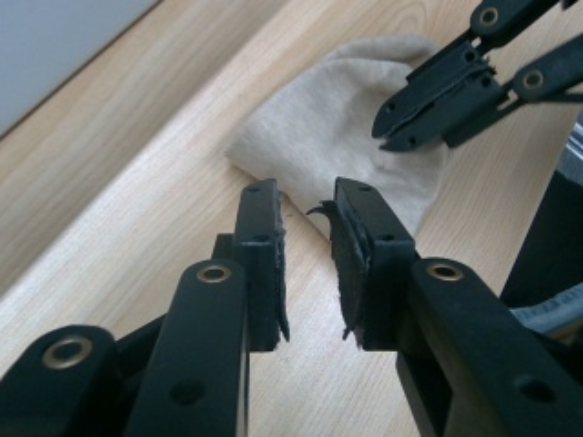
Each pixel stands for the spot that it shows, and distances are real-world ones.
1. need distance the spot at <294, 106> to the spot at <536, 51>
roughly 178 mm
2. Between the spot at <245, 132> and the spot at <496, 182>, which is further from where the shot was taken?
the spot at <496, 182>
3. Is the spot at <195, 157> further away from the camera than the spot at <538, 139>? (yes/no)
no
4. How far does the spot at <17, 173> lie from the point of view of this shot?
roughly 154 mm
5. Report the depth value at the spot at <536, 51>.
roughly 247 mm
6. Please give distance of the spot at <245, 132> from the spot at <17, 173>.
roughly 93 mm
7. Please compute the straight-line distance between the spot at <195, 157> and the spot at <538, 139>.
roughly 193 mm
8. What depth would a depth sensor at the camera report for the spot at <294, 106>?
roughly 168 mm
